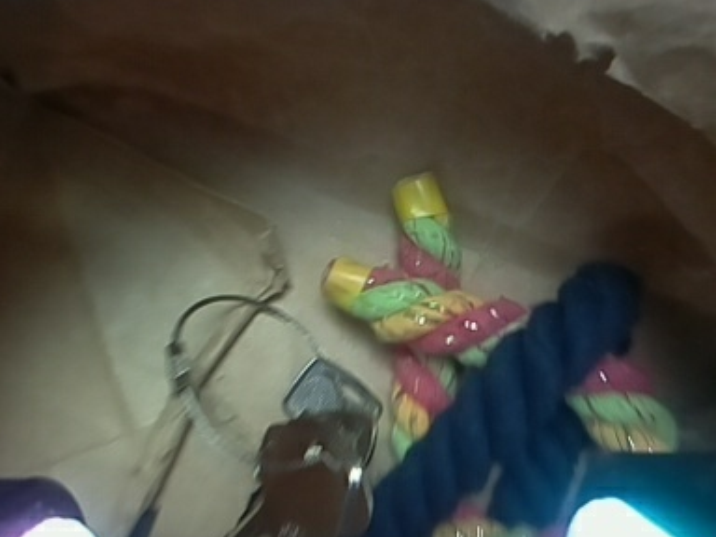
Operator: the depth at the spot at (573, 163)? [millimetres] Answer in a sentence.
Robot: The image puts the spot at (573, 163) at a depth of 160 mm.
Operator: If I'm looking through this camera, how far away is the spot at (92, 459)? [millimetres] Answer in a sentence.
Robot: The z-distance from the camera to the spot at (92, 459) is 156 mm.
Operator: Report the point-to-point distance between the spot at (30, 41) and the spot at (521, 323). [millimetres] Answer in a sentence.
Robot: The distance separating the spot at (30, 41) and the spot at (521, 323) is roughly 137 mm.
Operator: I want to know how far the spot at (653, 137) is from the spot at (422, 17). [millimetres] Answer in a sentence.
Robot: The distance separating the spot at (653, 137) and the spot at (422, 17) is roughly 51 mm.
